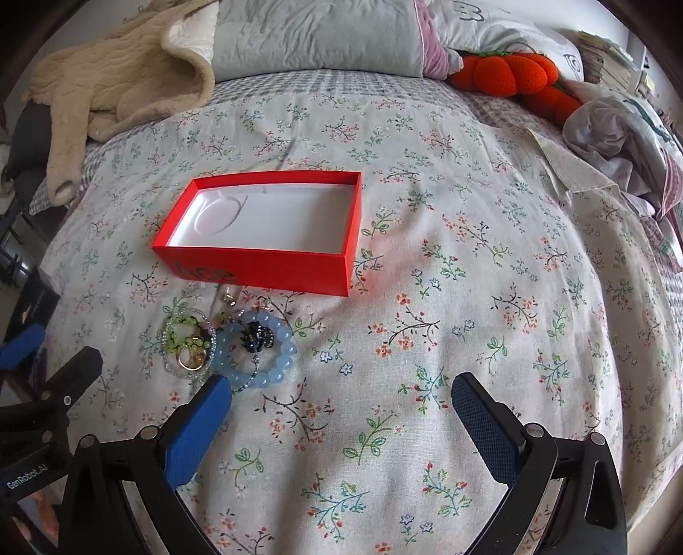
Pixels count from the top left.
Operator: The spot at pixel (317, 339) or the spot at pixel (411, 462), which one's closer?
[1] the spot at pixel (317, 339) [2] the spot at pixel (411, 462)
Robot: 2
Operator: What's the distance to the spot at pixel (328, 190) from the camera position?
[1] 132 mm [2] 215 mm
Robot: 2
Operator: which one closer to camera, the spot at pixel (461, 305) or the spot at pixel (513, 120)?
[1] the spot at pixel (461, 305) [2] the spot at pixel (513, 120)
Robot: 1
